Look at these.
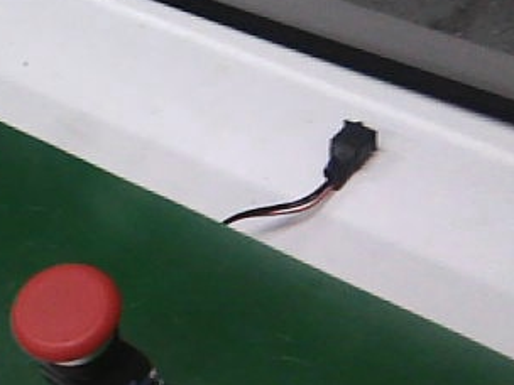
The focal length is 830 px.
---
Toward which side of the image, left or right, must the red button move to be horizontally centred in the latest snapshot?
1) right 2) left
1)
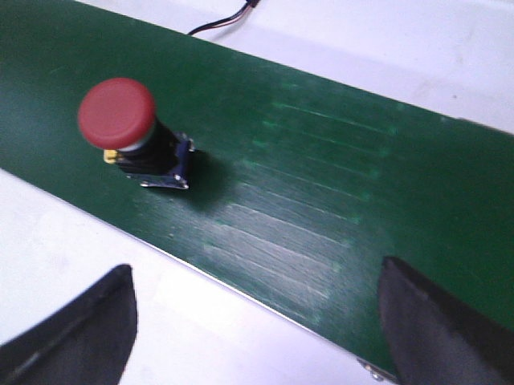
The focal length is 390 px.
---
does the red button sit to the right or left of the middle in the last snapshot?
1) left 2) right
1)
